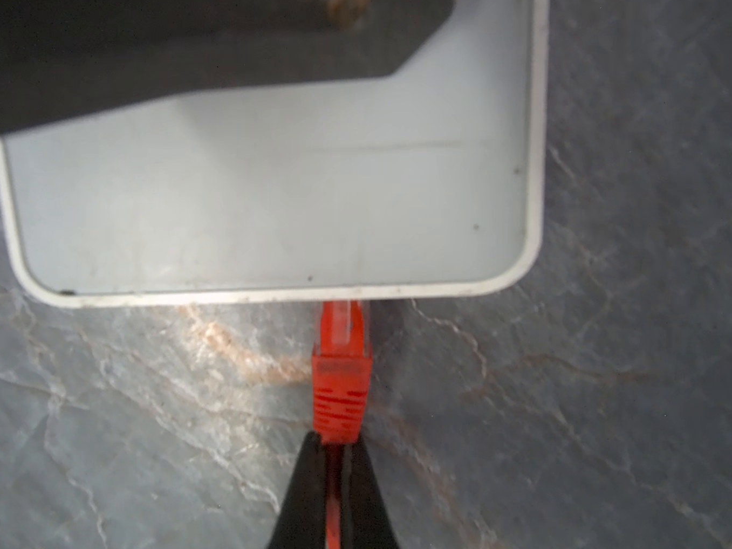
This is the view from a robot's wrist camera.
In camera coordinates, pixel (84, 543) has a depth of 11cm.
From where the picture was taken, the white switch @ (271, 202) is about 7cm away.
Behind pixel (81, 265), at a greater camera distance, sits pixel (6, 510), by 3cm.
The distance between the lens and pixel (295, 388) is 10cm.
